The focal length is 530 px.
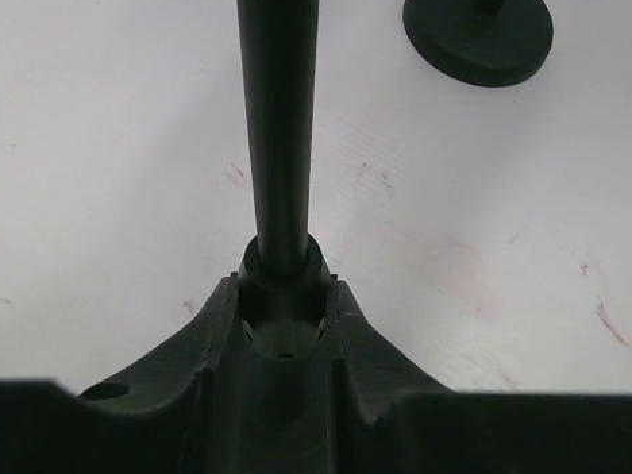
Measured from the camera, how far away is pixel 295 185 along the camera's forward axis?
10.1 centimetres

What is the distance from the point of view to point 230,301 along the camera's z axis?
123mm

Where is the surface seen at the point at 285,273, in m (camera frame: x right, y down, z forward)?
(-0.007, 0.008, 0.122)

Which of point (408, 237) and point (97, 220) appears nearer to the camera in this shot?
point (97, 220)

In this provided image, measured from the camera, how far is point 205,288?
0.28m

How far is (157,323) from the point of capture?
10.61 inches

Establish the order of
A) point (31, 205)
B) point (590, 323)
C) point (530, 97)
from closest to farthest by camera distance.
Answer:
point (31, 205), point (590, 323), point (530, 97)

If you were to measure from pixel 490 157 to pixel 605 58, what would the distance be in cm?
14.4

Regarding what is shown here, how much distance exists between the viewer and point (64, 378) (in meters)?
0.25

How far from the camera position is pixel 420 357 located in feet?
0.93

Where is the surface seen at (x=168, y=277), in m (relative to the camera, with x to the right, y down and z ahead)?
(-0.078, 0.021, 0.280)

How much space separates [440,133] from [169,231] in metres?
0.18

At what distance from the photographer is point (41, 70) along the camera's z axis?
0.32 metres

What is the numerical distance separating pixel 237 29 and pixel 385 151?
0.13m

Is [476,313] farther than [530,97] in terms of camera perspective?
No

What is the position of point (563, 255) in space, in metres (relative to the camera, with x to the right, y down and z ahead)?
(0.150, 0.011, 0.321)

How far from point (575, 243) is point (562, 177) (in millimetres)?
47

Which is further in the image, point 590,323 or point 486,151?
point 486,151

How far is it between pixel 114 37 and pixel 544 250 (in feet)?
0.99

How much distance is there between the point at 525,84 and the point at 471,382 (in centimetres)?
21.6

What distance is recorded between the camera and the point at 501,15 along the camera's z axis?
37.4cm

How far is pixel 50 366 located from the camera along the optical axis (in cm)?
25.4

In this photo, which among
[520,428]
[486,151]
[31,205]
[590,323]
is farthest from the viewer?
[486,151]
